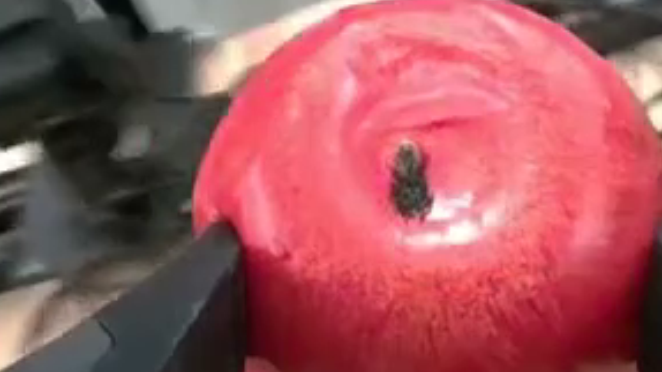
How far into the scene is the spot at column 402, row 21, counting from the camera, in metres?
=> Approximately 0.101 m
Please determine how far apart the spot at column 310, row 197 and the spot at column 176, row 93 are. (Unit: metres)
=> Approximately 0.451 m
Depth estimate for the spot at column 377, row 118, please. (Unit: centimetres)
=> Approximately 9.4 cm
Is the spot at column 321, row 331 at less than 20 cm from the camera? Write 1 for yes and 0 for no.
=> 1
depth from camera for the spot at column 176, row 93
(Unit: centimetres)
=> Approximately 52.5 cm
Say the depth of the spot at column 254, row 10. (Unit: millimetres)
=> Approximately 2167 mm
